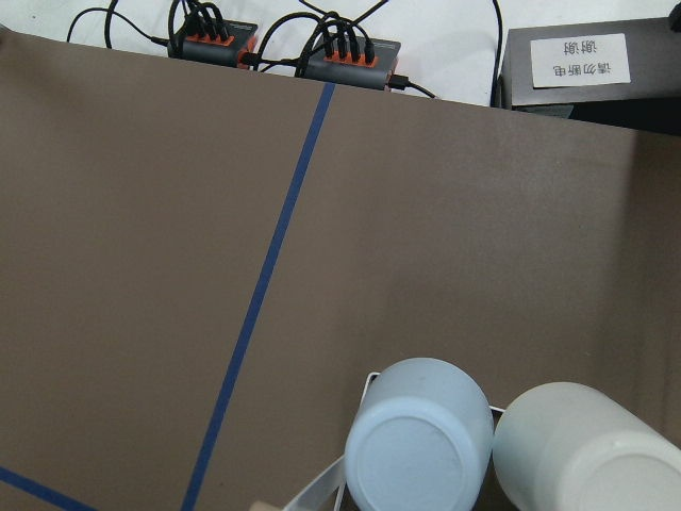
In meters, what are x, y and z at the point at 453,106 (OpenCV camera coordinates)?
(0.094, -0.123, 0.411)

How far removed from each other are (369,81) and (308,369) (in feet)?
1.000

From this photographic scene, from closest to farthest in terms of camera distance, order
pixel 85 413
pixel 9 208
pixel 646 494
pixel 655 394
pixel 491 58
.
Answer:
pixel 646 494 < pixel 655 394 < pixel 85 413 < pixel 9 208 < pixel 491 58

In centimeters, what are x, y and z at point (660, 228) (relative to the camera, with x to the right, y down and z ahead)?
(23.2, -1.9, 35.7)

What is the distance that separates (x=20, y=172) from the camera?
1.586 ft

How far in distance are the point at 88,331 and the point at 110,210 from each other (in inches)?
4.37

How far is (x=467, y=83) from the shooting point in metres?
0.524

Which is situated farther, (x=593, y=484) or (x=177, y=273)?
(x=177, y=273)

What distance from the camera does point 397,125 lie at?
0.417 metres

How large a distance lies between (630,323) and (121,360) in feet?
1.299

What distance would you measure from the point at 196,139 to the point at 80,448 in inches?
11.06

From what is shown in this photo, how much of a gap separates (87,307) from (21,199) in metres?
0.139

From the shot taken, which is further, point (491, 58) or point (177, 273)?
point (491, 58)

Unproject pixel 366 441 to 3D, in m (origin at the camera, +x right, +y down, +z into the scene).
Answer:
(0.011, 0.080, 0.209)

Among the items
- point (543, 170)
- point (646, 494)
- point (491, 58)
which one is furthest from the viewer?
point (491, 58)

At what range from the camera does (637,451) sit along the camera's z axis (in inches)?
7.29

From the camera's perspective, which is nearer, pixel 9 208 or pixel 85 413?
pixel 85 413

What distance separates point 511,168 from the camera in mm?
389

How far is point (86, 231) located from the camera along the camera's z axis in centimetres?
45.2

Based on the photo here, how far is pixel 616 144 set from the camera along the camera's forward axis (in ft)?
1.237

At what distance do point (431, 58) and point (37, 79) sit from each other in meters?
0.416

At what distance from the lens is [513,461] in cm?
23.7

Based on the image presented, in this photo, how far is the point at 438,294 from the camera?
376mm
